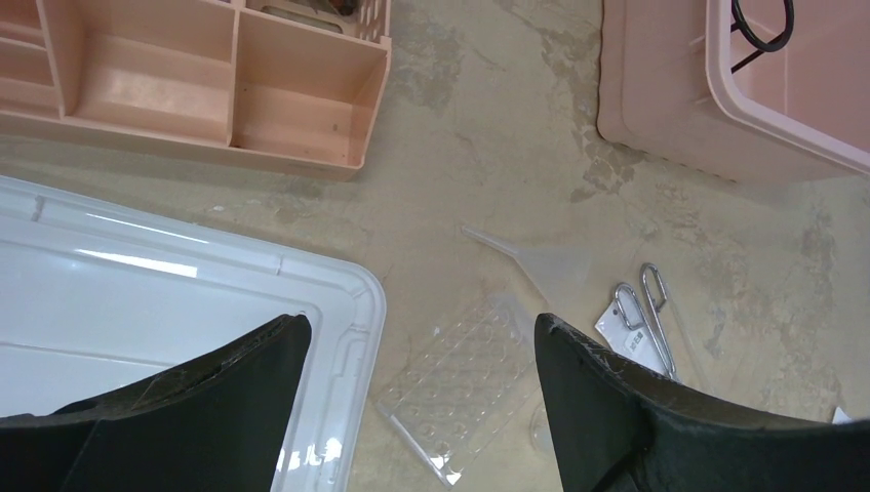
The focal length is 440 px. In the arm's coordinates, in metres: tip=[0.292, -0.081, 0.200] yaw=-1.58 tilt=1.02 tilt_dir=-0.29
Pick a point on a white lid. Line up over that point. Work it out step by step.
White lid: pixel (134, 287)
Where the gripper would land: (325, 314)
Offset right in the picture ≈ -0.114 m
Offset up in the picture ≈ 0.016 m
Picture right, in the arm's axes = (cos(yaw), sin(yaw)) = (cos(-1.58), sin(-1.58)) = (-0.009, -1.000)
Picture up, in the arm's axes = (-sin(yaw), cos(yaw)) = (1.000, -0.009)
Move = offset right × picture right + offset up × picture up = -0.114 × (-0.009, -1.000) + 0.016 × (1.000, -0.009) = (0.017, 0.114) m
New position = tip + move = (0.292, -0.081) + (0.017, 0.114) = (0.309, 0.033) m
Length of the move = √(0.017² + 0.114²) = 0.115 m
Already lined up (within 0.02 m)? 0.115 ≥ 0.02, so no
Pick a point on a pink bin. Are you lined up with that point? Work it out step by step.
Pink bin: pixel (768, 123)
Where the gripper would land: (325, 314)
Offset right in the picture ≈ 0.286 m
Offset up in the picture ≈ 0.137 m
Picture right, in the arm's axes = (cos(yaw), sin(yaw)) = (cos(-1.58), sin(-1.58)) = (-0.009, -1.000)
Picture up, in the arm's axes = (-sin(yaw), cos(yaw)) = (1.000, -0.009)
Move = offset right × picture right + offset up × picture up = 0.286 × (-0.009, -1.000) + 0.137 × (1.000, -0.009) = (0.134, -0.287) m
New position = tip + move = (0.292, -0.081) + (0.134, -0.287) = (0.426, -0.368) m
Length of the move = √(0.134² + (-0.287)²) = 0.317 m
Lined up (within 0.02 m)? 0.317 ≥ 0.02, so no
